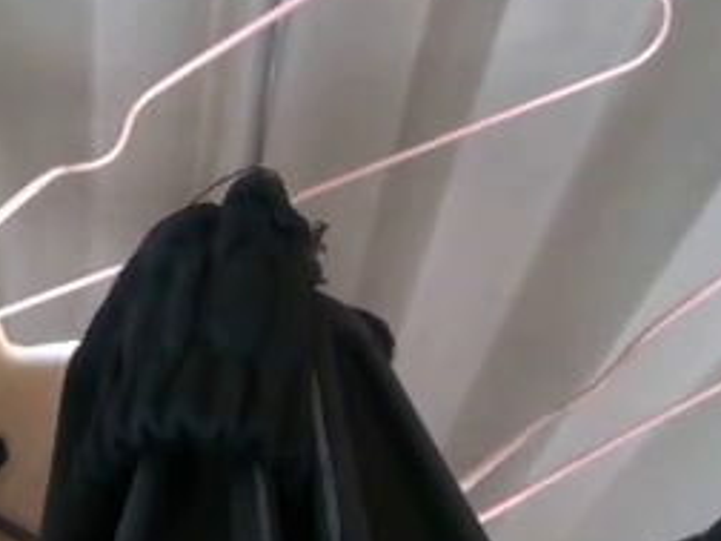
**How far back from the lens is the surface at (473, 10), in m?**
Maybe 0.83 m.

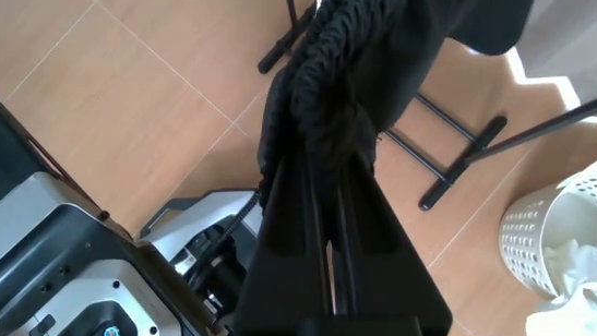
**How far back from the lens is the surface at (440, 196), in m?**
Maybe 1.15 m.

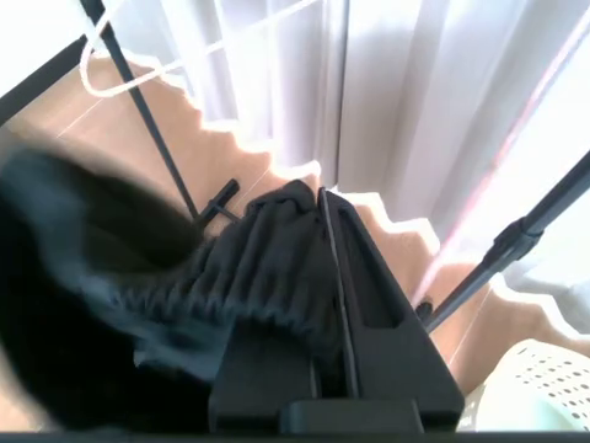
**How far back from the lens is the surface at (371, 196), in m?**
Maybe 1.34 m.

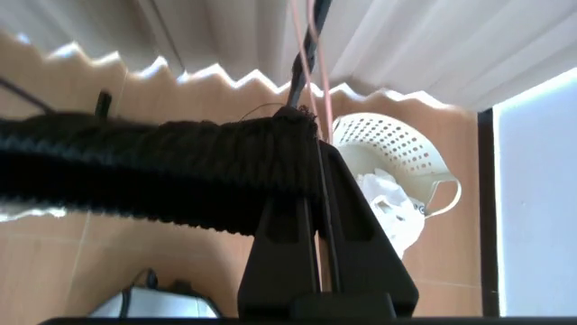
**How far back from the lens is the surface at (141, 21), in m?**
Maybe 1.02 m.

